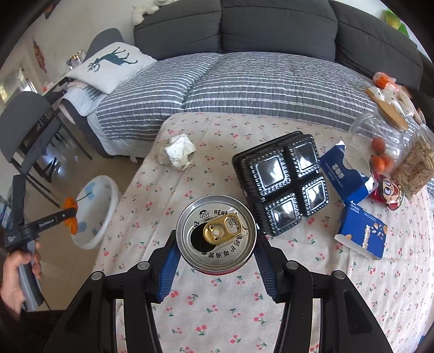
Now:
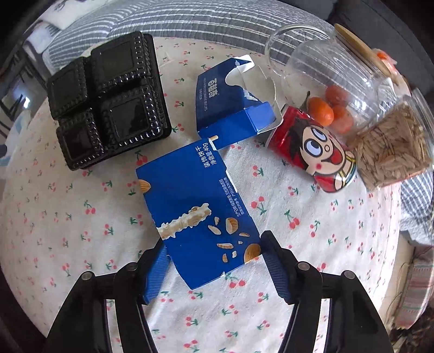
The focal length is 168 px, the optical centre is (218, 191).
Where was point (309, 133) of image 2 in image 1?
[384, 184]
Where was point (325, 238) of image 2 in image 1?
[397, 234]
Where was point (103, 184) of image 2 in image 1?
[290, 242]
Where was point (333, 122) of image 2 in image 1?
[385, 168]
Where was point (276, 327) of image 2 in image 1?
[390, 291]
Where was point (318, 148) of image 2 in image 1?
[389, 190]
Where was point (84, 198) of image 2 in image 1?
hidden
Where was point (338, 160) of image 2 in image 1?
[396, 192]
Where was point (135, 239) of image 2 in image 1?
[323, 268]
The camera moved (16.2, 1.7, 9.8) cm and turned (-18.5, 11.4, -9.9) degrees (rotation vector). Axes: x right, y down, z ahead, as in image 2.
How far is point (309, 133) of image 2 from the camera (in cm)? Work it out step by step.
In image 1: (384, 184)
Lens distortion: too large to triangulate
Depth by eye ≈ 11.3 cm
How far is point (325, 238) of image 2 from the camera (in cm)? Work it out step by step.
In image 1: (397, 234)
Lens distortion: too large to triangulate
Depth by eye ≈ 14.5 cm
